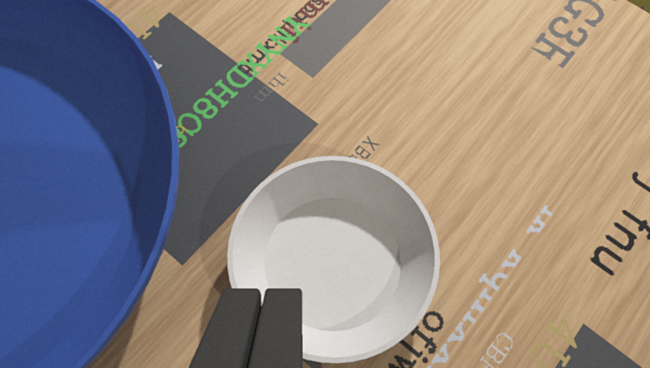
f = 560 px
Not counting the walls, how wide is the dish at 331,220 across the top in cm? Around 6.2 cm.
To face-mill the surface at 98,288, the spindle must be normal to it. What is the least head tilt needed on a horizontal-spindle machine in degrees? Around 90 deg.
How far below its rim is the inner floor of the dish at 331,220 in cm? Around 1.1 cm.
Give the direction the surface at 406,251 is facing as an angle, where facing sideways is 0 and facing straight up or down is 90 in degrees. Around 40 deg.
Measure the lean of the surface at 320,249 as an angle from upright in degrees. Around 90 deg.
